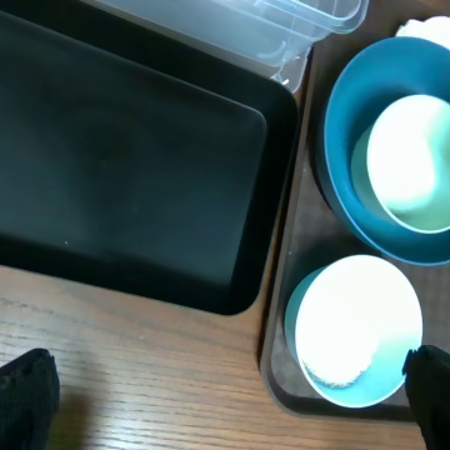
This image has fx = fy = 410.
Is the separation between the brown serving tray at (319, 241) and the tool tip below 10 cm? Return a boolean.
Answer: False
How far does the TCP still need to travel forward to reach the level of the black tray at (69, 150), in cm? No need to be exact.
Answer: 23 cm
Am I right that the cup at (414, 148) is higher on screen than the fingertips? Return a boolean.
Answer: True
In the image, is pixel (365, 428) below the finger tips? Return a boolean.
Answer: True
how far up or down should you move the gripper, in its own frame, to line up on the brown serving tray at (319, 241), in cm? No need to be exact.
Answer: Down by 10 cm
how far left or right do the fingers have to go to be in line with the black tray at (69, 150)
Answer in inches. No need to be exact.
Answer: Left by 5 in
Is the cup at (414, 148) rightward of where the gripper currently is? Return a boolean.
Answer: True
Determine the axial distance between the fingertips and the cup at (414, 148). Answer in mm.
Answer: 313 mm
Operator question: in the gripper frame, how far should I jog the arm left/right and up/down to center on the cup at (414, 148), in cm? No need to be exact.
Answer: Right by 18 cm; down by 3 cm
